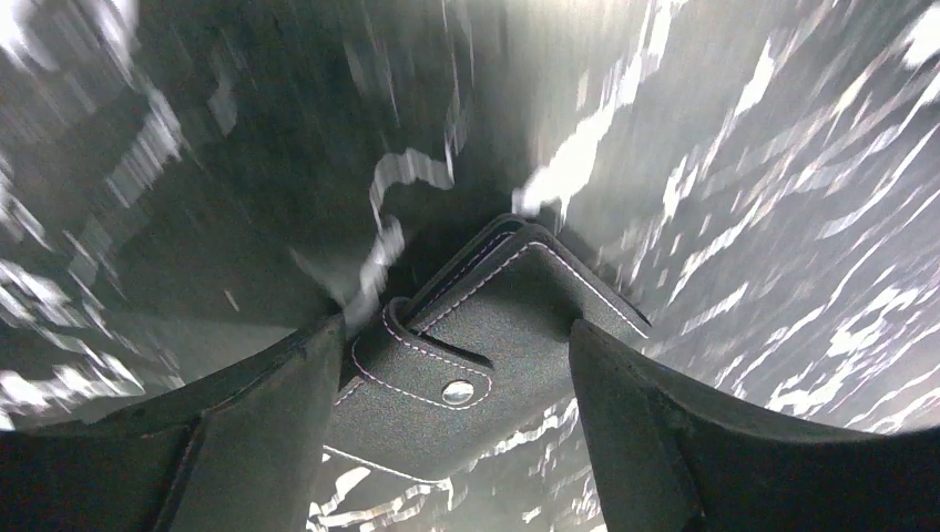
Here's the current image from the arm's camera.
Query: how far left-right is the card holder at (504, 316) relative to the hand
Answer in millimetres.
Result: 16 mm right
